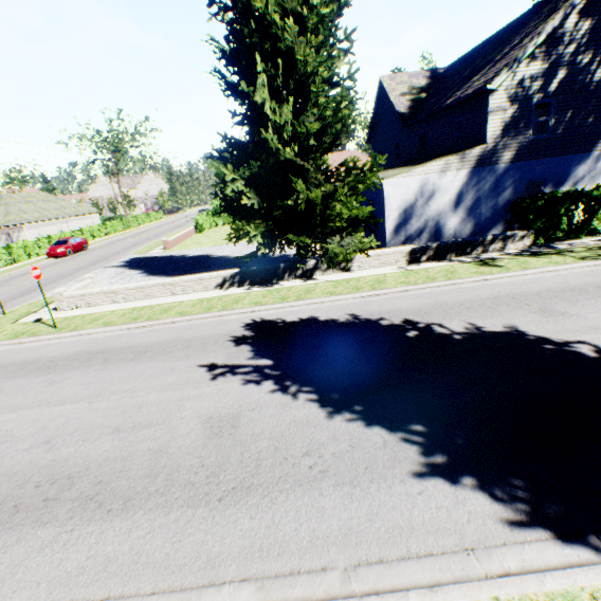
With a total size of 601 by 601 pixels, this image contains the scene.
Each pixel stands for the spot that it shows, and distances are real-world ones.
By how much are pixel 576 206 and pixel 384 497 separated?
52.2 ft

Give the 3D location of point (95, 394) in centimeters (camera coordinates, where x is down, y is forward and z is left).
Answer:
(214, 761, 469)

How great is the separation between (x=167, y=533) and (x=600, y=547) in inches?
192

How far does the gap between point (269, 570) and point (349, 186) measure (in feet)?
37.1

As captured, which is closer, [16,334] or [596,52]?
[16,334]

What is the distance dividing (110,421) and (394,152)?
1152 inches

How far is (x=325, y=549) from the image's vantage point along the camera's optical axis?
12.7ft

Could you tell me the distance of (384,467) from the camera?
15.9 ft

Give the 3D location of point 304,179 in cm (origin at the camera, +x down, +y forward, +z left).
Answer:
(-491, 1373, -14)

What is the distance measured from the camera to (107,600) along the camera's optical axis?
3.59 m

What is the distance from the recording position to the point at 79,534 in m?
4.35

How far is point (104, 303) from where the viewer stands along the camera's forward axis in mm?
14122

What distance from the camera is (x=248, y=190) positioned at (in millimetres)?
12483

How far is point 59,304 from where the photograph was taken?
14.0m

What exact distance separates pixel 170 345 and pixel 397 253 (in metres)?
9.67

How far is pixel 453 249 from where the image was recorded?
14.5 m

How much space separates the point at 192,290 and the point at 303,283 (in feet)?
15.5

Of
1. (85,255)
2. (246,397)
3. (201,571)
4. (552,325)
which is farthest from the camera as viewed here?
(85,255)

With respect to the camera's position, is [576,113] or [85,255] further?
[85,255]

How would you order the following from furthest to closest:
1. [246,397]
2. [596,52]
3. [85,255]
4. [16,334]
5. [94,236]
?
[94,236] > [85,255] > [596,52] > [16,334] > [246,397]

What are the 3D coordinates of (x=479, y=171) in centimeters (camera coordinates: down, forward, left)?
(-635, 1699, -883)

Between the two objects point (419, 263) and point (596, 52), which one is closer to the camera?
point (419, 263)

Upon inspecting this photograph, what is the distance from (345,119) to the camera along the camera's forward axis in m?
12.2
